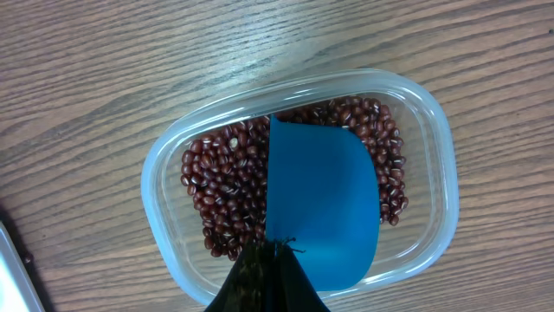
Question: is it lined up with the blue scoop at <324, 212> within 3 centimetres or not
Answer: Yes.

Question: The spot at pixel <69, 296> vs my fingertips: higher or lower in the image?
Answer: In the image, the spot at pixel <69, 296> appears lower than the fingertips.

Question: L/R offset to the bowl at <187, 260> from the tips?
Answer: With respect to the gripper tips, the lateral displacement of the bowl at <187, 260> is 5.0 centimetres left.

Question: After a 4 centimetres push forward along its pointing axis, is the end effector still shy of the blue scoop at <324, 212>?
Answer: No.

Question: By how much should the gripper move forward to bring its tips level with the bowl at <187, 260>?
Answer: The gripper's remaining advance to be level with the bowl at <187, 260> is 4.7 centimetres.

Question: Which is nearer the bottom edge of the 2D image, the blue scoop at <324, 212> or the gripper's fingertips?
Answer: The gripper's fingertips are nearer the bottom of the 2D image than the blue scoop at <324, 212>.

